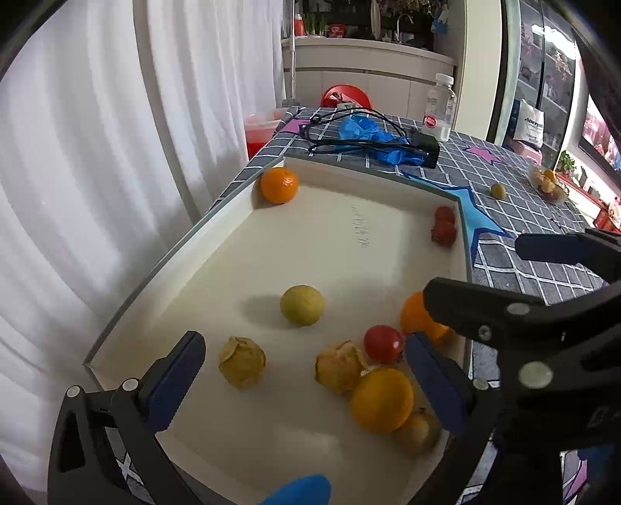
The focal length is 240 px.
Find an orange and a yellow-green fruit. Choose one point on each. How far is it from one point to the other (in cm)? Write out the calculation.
Orange: at (279, 184), depth ≈ 22.5 cm
Yellow-green fruit: at (302, 305), depth ≈ 14.0 cm
Difference across the image ≈ 10.6 cm
Depth difference = 22.5 − 14.0 = 8.5 cm
Distance = √(difference across the image² + depth difference²) = √(10.6² + 8.5²) = 13.6 cm
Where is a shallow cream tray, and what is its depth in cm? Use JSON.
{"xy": [337, 171], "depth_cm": 24.6}
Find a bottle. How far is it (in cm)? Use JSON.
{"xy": [441, 108], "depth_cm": 36.0}
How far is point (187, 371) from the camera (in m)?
0.082
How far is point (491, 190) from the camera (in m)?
0.268
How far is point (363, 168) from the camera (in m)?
0.240
